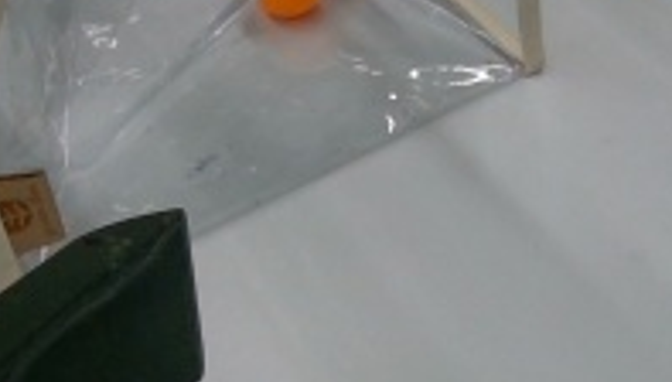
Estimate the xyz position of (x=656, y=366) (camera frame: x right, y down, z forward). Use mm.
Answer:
(115, 64, 250)

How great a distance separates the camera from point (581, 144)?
32.0 cm

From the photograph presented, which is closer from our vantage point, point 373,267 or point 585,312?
point 585,312

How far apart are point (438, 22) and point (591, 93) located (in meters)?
0.092

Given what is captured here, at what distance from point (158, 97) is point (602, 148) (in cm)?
20.8

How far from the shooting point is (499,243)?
29.3 cm

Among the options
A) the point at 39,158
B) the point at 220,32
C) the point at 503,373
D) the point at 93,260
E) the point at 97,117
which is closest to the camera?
the point at 93,260

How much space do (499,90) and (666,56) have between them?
0.089 m

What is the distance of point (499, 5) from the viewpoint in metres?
0.376

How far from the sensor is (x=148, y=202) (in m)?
0.331

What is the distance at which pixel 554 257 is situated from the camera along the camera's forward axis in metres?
0.286

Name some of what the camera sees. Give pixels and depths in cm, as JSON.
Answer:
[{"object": "small tan label", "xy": [25, 209], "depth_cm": 28.5}]

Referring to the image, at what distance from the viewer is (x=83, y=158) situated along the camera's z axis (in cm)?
35.2

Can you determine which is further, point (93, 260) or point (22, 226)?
point (22, 226)

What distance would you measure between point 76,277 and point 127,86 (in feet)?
1.039

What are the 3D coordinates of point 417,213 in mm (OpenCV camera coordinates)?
(35, 9, 309)

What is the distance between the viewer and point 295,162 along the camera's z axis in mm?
336

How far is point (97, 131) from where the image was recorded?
363 millimetres
